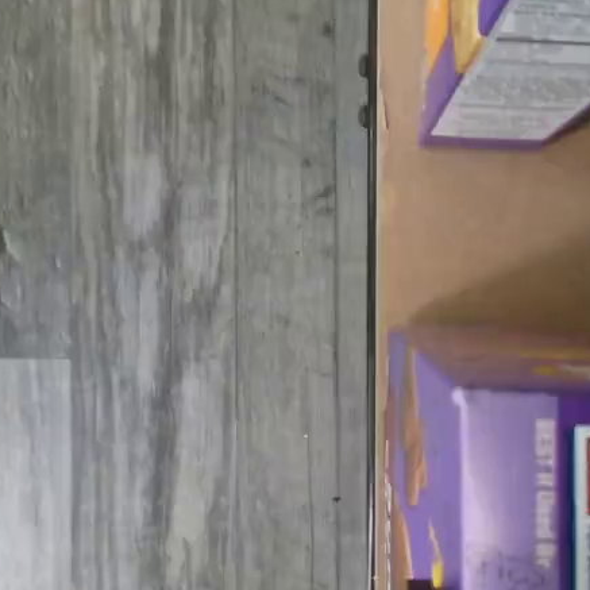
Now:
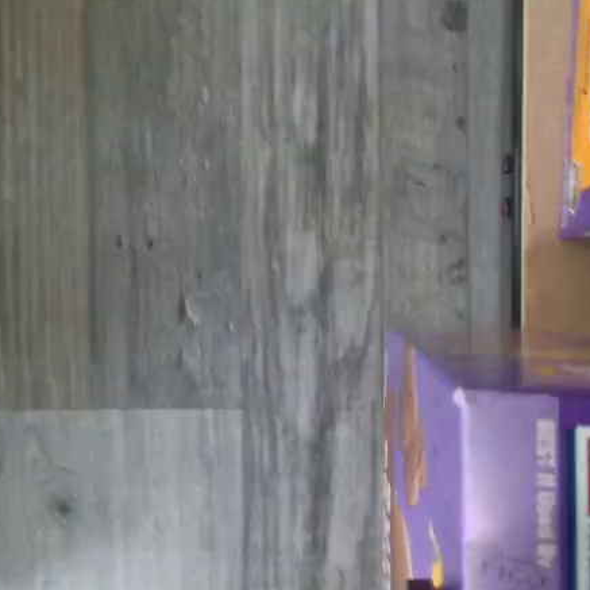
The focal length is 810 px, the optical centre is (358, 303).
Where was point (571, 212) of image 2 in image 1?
[423, 109]
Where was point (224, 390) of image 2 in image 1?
[50, 337]
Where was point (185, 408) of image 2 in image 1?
[4, 357]
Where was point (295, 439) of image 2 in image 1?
[134, 394]
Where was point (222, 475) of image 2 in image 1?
[47, 436]
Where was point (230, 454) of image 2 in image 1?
[57, 411]
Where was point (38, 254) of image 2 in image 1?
out of view
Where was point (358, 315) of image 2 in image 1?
[209, 250]
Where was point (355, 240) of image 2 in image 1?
[205, 164]
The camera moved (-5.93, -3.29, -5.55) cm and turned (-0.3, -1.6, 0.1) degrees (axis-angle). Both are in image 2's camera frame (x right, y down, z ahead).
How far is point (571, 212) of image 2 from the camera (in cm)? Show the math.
Match in image 1: (423, 109)
Lens distortion: small
Without the rotation = (423, 109) rotated by (0.3, 1.6, -0.1) degrees = (446, 104)
Parallax in x = 446 - 571 = -125 px
Pixels from centre = 446 - 358 = 88 px
Depth = (focal length × move right - pixels from centre × move ahead) / parallax = (810 × (-5.93) - 88 × (-5.55)) / (-125) = (-4803.3 - (-488.4)) / (-125) = -4314.9 / (-125) = 34.5 cm
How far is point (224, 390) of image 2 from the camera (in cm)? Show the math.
Match in image 1: (50, 337)
Lens distortion: small
Without the rotation = (50, 337) rotated by (0.3, 1.6, -0.1) degrees = (76, 333)
Parallax in x = 76 - 224 = -148 px
Pixels from centre = 76 - 358 = -282 px
Depth = (focal length × move right - pixels from centre × move ahead) / parallax = (810 × (-5.93) - (-282) × (-5.55)) / (-148) = (-4803.3 - 1565.1) / (-148) = -6368.4 / (-148) = 43.0 cm
